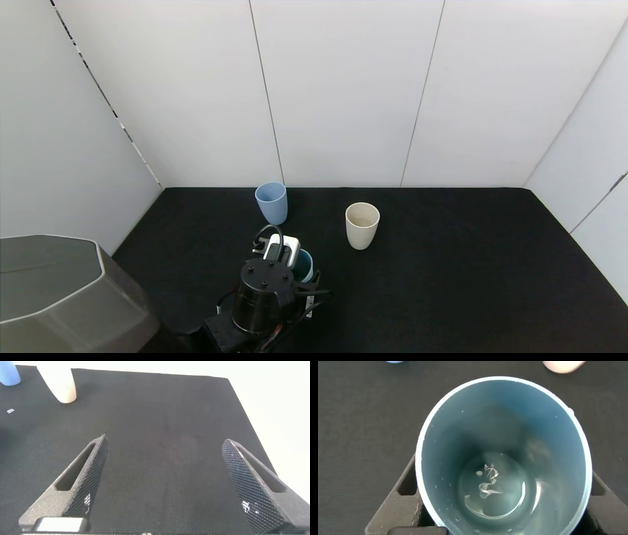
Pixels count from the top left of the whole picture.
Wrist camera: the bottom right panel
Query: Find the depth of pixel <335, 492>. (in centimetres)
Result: Around 21.4 centimetres.
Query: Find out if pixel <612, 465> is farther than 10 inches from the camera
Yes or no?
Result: No
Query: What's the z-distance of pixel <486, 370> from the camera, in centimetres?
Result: Roughly 25.1 centimetres.
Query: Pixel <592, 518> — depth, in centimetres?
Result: The depth is 6.9 centimetres.
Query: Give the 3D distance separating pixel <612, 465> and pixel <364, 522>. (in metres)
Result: About 0.276 metres.
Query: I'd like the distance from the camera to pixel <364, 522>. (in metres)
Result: Estimated at 0.199 metres.
